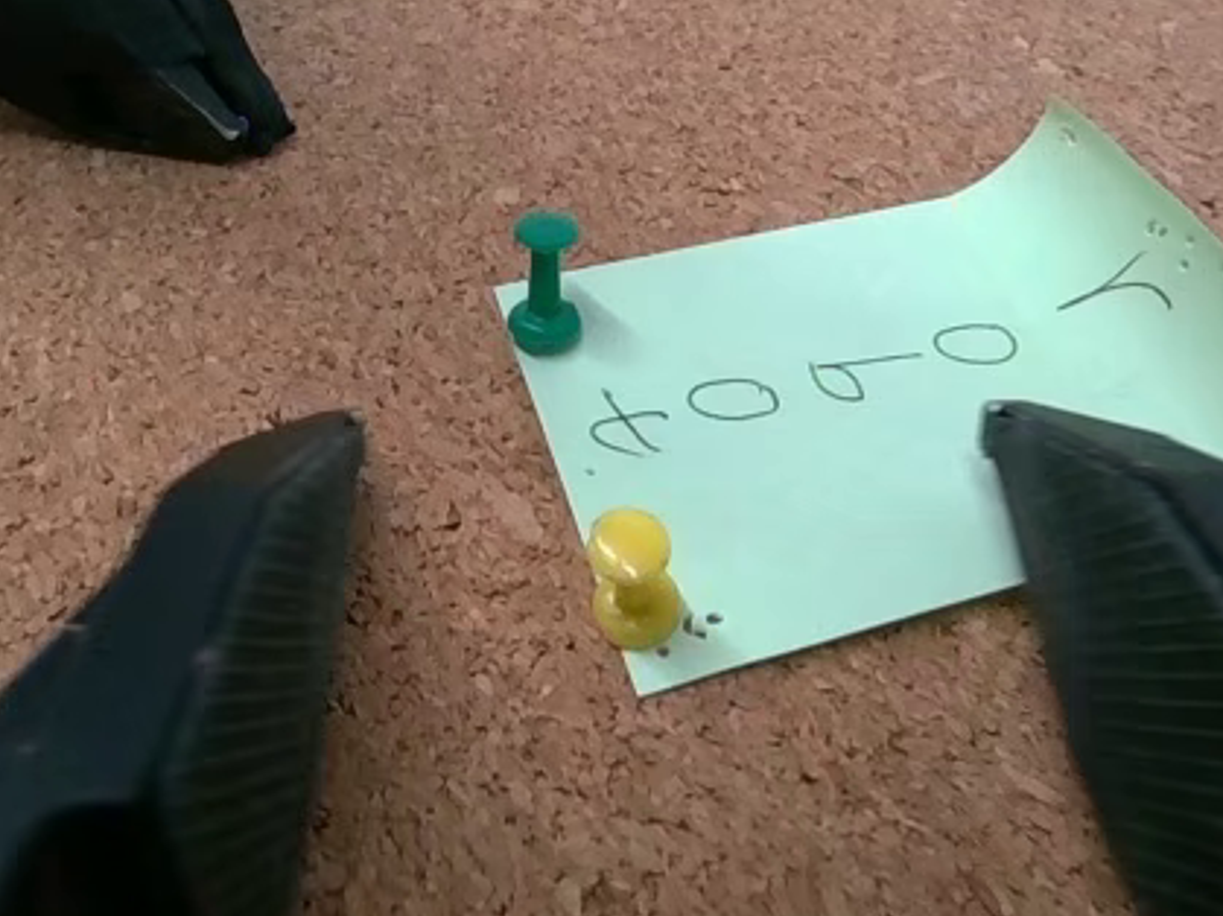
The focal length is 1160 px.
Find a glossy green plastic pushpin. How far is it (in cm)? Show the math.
Pixel: (541, 325)
Endpoints: (544, 214), (544, 354)
Apparent size = 354 - 214 = 140 px
Real size ≈ 1.5 cm
Depth = focal length · real size / apparent size = 1160 · 1.5 / 140 = 12.4 cm
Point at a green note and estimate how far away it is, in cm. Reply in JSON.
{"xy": [774, 392], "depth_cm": 11.9}
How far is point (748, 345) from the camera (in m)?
0.124
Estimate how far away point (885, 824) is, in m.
0.089
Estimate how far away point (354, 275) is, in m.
0.129
